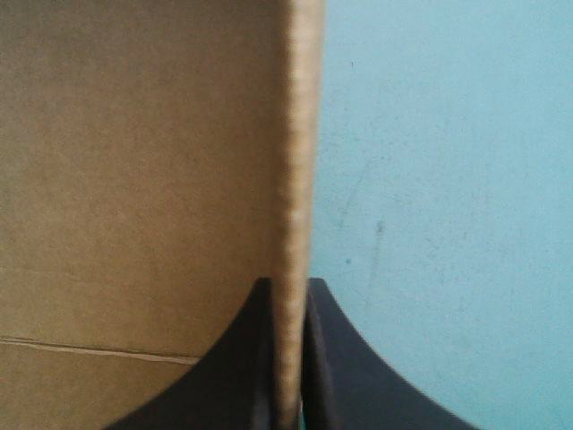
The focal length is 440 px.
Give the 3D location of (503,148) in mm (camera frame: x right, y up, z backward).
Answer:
(182, 38, -371)

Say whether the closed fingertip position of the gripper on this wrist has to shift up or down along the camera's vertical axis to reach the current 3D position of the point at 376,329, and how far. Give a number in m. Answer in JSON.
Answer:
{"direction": "down", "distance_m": 0.071}

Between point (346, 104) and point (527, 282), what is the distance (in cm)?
20.2

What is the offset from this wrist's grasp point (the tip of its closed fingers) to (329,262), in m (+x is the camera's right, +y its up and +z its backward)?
(0.034, -0.022, -0.229)

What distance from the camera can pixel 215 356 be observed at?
0.082 meters

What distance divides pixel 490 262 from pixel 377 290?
0.092m

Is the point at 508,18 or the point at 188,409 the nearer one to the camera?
the point at 188,409

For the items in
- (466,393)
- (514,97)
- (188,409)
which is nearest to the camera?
(188,409)

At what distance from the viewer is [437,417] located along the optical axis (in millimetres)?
63

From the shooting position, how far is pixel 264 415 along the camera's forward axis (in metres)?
0.064

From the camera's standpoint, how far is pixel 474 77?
386 mm

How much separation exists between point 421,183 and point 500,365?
0.149 meters

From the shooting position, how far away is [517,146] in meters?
0.372

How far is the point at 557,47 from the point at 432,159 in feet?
0.509

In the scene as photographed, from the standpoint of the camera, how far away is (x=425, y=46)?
39.2 centimetres

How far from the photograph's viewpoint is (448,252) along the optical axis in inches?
13.88

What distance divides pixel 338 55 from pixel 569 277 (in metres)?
0.259

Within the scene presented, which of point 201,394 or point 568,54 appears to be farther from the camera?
point 568,54

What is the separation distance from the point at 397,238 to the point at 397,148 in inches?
3.00

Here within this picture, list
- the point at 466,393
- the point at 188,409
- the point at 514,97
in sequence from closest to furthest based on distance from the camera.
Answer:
the point at 188,409, the point at 466,393, the point at 514,97

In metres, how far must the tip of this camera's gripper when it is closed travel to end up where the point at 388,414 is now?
0.061

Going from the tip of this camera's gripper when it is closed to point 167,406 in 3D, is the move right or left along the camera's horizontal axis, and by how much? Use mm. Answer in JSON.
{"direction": "left", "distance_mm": 18}

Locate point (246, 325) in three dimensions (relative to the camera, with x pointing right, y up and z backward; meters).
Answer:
(-0.008, -0.027, -0.092)

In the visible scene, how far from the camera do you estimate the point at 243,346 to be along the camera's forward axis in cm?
8.4

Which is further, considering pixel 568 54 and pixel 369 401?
pixel 568 54

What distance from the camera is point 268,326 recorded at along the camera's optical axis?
92 millimetres

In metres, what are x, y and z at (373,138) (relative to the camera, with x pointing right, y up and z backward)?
(0.075, 0.047, -0.373)
